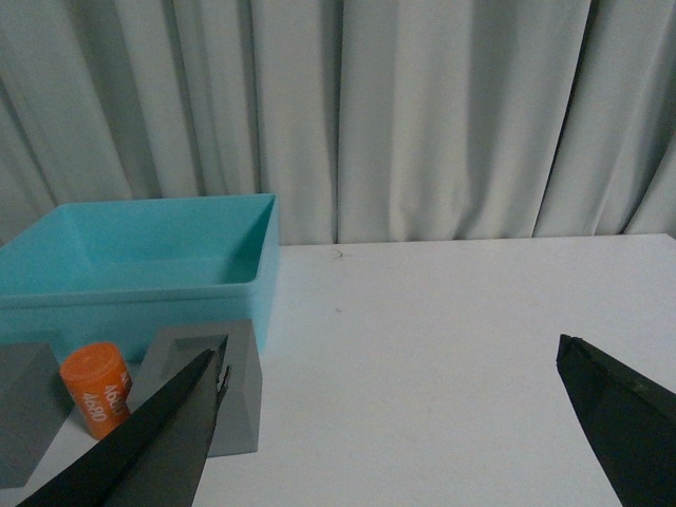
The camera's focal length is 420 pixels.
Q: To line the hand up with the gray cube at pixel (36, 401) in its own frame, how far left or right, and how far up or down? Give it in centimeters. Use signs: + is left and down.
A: [27.3, 22.2]
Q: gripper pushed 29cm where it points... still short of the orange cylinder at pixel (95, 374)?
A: No
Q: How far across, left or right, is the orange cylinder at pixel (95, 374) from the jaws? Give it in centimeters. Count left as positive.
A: 21.1
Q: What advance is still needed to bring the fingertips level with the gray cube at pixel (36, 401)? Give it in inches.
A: 6.9
